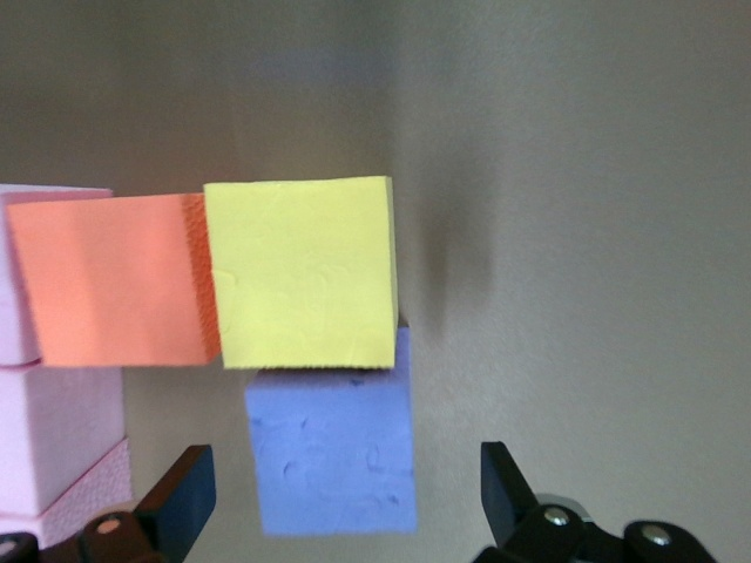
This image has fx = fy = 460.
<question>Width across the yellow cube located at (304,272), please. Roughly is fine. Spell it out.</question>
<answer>Six centimetres.</answer>
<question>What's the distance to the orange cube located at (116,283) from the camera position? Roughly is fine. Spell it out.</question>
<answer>Fifteen centimetres.</answer>
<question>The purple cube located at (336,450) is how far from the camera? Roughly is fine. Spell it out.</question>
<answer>Sixteen centimetres.</answer>
